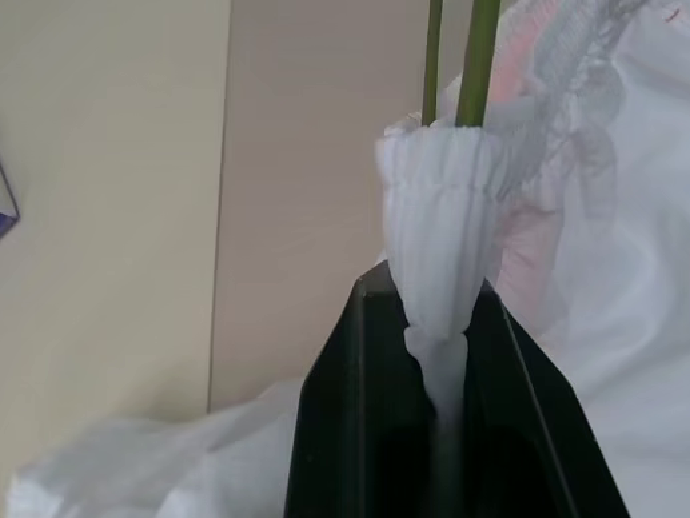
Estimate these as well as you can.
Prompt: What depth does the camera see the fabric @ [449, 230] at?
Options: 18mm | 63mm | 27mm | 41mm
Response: 63mm

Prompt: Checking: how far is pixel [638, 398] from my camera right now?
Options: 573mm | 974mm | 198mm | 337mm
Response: 198mm

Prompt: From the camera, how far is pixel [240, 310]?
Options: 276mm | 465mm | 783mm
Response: 276mm

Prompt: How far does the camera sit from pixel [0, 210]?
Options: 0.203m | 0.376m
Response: 0.376m

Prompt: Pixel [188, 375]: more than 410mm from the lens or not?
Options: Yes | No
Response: No

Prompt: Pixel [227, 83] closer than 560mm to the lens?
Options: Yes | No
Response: Yes

